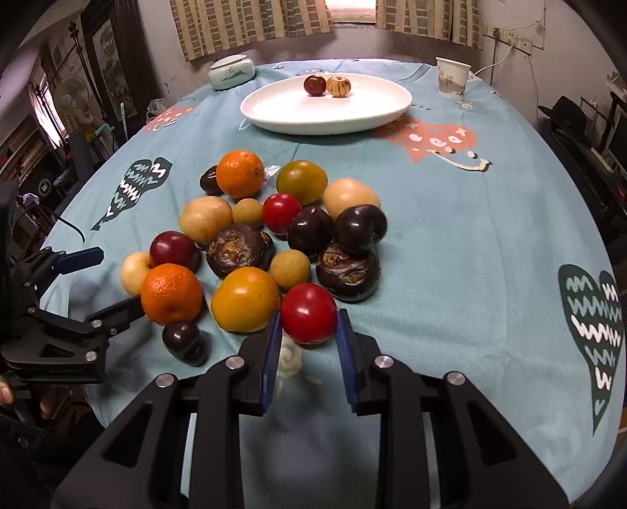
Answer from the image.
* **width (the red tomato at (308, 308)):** 2.8 cm
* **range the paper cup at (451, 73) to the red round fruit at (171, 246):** 51.4 cm
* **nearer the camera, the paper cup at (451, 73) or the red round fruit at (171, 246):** The red round fruit
